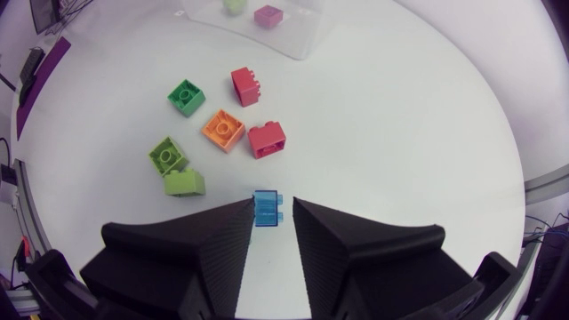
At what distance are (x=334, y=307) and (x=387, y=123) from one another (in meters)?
0.236

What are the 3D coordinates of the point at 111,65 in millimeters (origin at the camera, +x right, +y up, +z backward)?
(-299, 153, -251)

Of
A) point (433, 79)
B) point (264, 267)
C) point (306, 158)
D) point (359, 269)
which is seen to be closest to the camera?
point (359, 269)

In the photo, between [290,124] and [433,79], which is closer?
[290,124]

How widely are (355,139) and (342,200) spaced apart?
72mm

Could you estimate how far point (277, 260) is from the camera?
7.07 inches

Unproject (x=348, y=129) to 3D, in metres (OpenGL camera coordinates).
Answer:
(0.084, 0.024, -0.225)

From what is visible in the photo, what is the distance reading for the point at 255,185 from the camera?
20.2 centimetres

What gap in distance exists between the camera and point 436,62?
0.281 m

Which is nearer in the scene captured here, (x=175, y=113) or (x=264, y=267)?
(x=264, y=267)

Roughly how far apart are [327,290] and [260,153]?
0.531 feet

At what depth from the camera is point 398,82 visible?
0.253 meters

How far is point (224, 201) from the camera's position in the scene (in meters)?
0.195

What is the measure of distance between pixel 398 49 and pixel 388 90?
11.4 cm

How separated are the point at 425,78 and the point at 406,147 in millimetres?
153

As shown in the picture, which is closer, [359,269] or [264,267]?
[359,269]

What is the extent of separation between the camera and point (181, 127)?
0.715 feet

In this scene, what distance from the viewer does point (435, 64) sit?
0.913ft

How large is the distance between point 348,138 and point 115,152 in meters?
0.295

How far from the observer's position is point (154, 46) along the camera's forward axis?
0.261 m

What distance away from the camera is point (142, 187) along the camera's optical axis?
19.4cm

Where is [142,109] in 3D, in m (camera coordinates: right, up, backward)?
(-0.179, 0.053, -0.224)

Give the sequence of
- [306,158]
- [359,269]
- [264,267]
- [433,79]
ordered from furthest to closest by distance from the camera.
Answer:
[433,79] > [306,158] > [264,267] > [359,269]
